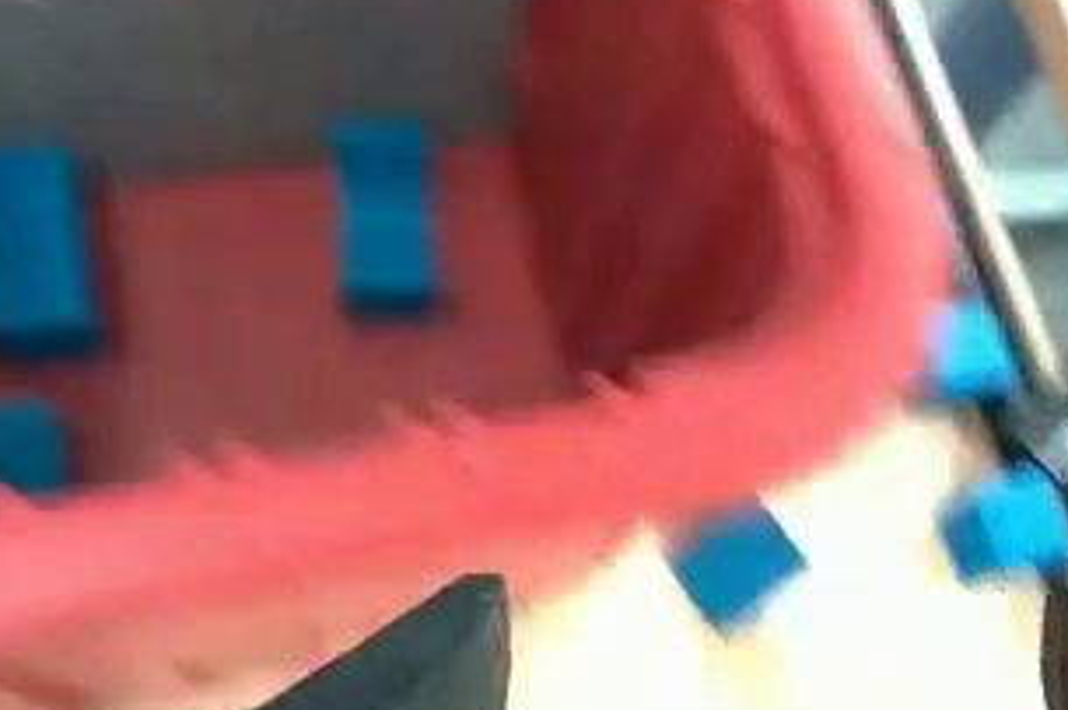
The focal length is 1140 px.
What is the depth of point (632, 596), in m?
0.371
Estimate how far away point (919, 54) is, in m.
0.465
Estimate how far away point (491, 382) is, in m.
0.366
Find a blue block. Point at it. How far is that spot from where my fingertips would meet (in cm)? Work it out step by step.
Where the fingertips would meet: at (807, 636), depth ~ 10.9 cm
Blue block: at (737, 554), depth ~ 37.2 cm
Forward = object depth - fingertip depth = 37.2 - 10.9 = 26.3 cm
Right of the fingertips ~ 0.2 cm
Down from the fingertips ~ 1.8 cm
Total distance = sqrt(forward**2 + right**2 + down**2) = sqrt(26.3**2 + 0.2**2 + 1.8**2) = 26.4 cm
